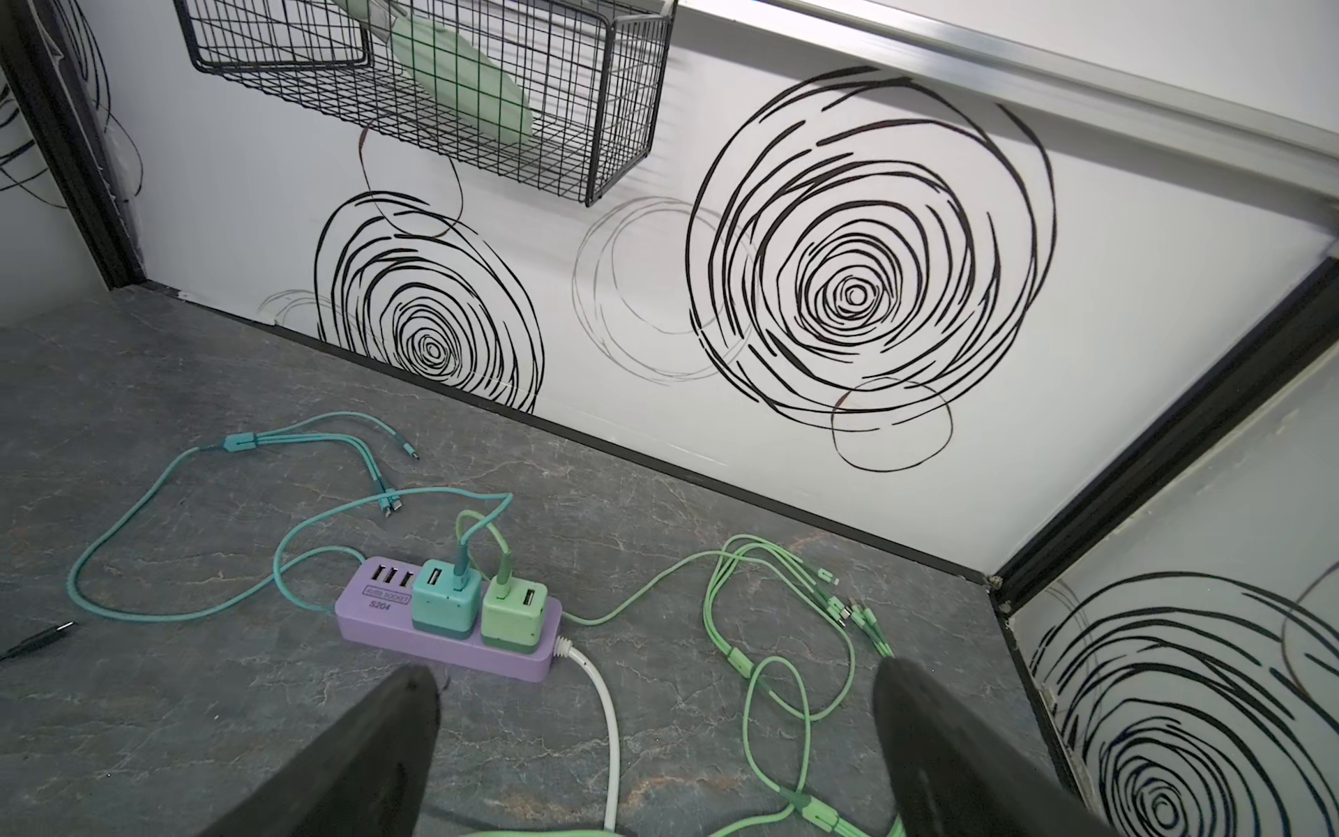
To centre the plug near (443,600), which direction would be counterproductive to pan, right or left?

right

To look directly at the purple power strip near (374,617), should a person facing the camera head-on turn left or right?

right

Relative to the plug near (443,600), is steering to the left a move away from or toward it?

toward

